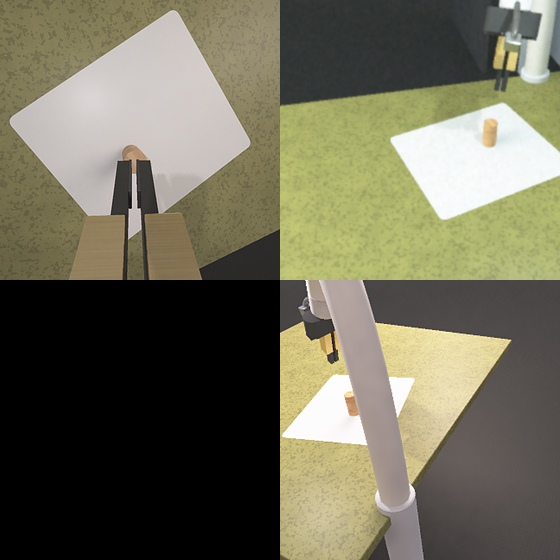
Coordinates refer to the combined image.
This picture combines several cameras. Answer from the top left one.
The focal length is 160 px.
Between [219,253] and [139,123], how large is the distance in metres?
0.354

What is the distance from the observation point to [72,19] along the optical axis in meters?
0.275

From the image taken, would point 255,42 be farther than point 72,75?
Yes

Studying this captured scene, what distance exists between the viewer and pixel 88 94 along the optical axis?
29.1 centimetres

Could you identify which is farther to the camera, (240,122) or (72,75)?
(240,122)

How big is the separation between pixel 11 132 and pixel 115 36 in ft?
0.829

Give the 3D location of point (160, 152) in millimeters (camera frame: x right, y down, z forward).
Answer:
(41, 26, 322)

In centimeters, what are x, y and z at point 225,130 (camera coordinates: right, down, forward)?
(18.3, -2.0, 33.9)

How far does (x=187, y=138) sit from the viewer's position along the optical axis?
1.076ft

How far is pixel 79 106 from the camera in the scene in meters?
0.291

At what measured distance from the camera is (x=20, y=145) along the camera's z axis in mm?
282

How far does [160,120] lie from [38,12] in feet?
0.918

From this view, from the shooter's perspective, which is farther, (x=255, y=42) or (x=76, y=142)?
(x=255, y=42)

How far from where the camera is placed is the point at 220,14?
0.313m

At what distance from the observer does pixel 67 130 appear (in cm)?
29.2

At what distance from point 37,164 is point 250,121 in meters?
0.443

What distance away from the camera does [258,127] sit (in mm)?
351
